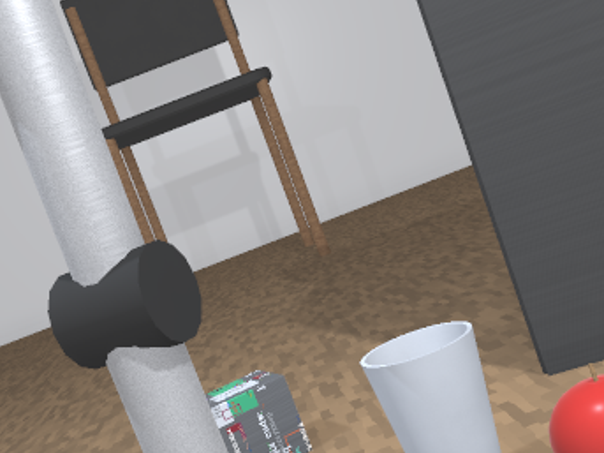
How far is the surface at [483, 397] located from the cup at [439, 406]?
I get 33 mm.
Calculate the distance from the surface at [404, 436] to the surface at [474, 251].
roughly 943 mm
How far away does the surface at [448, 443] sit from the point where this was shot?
It's about 545 mm away.
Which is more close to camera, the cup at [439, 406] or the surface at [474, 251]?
The closer one is the cup at [439, 406].
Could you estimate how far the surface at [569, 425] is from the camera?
492 mm, roughly.
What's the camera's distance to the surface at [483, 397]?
It's roughly 556 mm from the lens.
